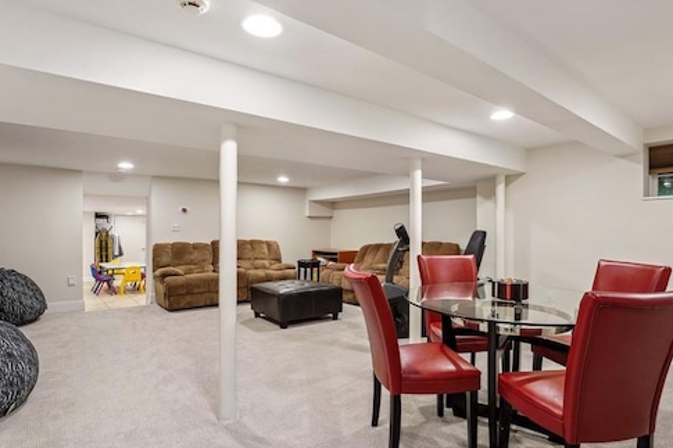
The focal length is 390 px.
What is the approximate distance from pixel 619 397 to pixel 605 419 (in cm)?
10

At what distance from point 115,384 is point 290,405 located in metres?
1.46

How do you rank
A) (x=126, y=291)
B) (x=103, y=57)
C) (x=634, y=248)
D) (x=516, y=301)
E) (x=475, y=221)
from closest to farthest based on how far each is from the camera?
(x=103, y=57)
(x=516, y=301)
(x=634, y=248)
(x=475, y=221)
(x=126, y=291)

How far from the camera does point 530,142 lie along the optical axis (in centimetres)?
411

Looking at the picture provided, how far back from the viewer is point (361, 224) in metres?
8.23

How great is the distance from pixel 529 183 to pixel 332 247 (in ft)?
17.1

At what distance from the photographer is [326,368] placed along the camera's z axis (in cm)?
336

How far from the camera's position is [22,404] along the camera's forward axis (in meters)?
2.73

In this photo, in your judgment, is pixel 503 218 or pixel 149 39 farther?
pixel 503 218

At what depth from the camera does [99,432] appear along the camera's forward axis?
2.36 metres

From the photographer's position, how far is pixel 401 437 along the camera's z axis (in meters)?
2.19

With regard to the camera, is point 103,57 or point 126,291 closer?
point 103,57

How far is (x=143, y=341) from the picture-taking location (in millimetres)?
4285

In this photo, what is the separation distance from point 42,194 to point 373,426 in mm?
5815

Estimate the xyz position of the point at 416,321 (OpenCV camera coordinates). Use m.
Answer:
(0.82, 0.98, 3.82)

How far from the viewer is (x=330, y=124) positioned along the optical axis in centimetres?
277

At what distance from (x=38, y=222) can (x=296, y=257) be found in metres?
4.40

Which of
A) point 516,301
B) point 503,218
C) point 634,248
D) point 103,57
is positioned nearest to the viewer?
point 103,57

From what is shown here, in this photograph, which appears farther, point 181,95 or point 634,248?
point 634,248

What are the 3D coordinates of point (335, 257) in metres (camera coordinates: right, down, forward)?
(0.00, 0.73, 8.31)

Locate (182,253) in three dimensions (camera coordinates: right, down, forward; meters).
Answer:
(-2.58, 0.51, 6.72)

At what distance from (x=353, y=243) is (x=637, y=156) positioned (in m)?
5.59

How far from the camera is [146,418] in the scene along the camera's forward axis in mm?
2528
